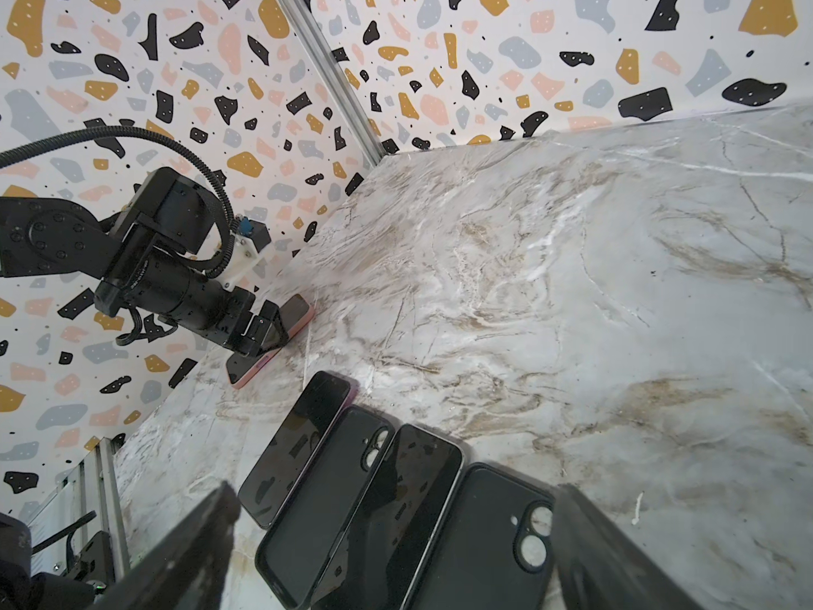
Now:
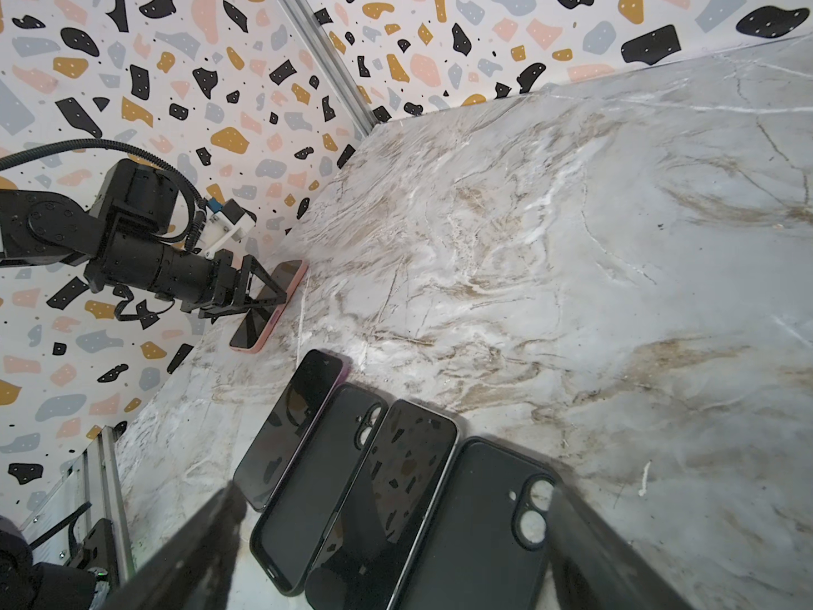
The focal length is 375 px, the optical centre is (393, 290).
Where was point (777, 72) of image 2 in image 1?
[758, 139]
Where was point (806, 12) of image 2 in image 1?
[783, 86]
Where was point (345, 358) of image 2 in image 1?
[352, 381]
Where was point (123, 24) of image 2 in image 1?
[153, 53]
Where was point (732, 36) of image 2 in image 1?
[718, 102]
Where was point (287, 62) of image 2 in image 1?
[303, 94]
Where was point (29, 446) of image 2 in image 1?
[26, 455]
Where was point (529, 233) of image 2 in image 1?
[531, 271]
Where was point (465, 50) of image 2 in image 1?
[473, 95]
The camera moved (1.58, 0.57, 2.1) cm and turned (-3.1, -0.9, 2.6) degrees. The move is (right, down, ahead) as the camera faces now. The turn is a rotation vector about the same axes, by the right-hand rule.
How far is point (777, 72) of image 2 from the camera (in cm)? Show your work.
In image 1: (758, 139)
Lens distortion: small, but non-square pixels can throw off triangulation
Estimated depth ≈ 31.9 cm
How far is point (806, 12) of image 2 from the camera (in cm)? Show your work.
In image 1: (783, 86)
Lens distortion: small, but non-square pixels can throw off triangulation
Estimated depth ≈ 34.2 cm
